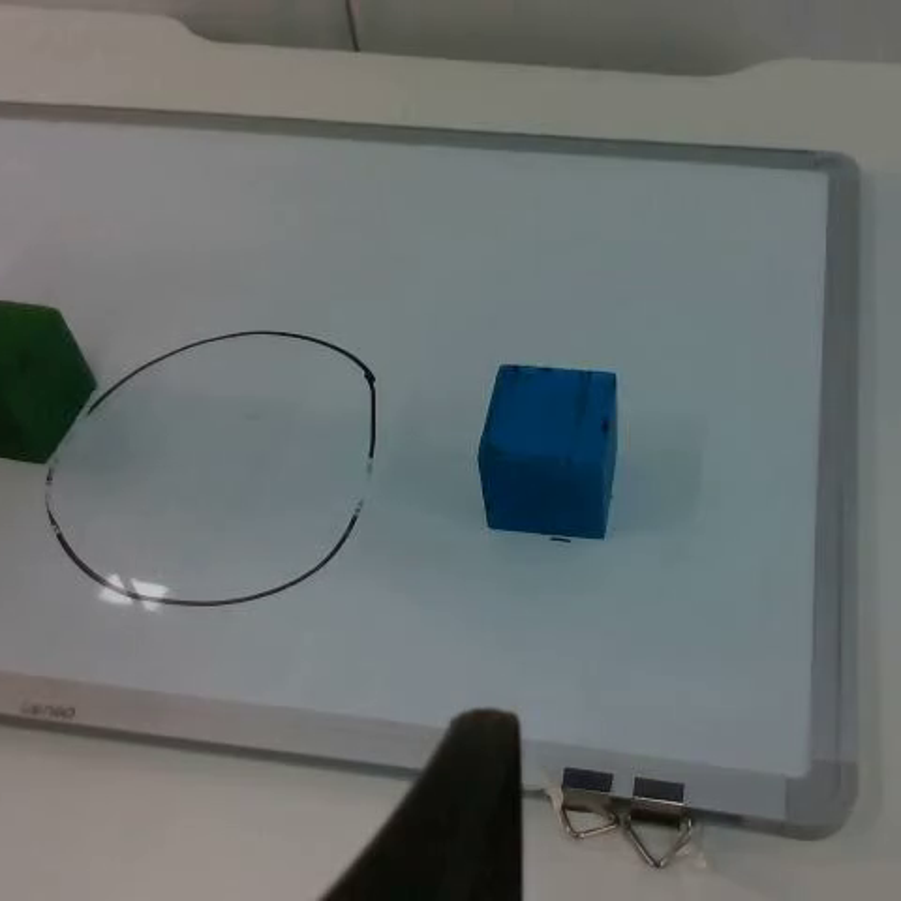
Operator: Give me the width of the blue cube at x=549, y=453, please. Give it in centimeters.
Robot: 5.3 cm
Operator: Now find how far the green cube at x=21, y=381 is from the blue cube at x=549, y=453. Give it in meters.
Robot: 0.232 m
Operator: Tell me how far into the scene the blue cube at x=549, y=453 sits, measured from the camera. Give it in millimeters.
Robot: 435 mm
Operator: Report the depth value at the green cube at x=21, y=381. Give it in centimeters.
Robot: 48.9 cm
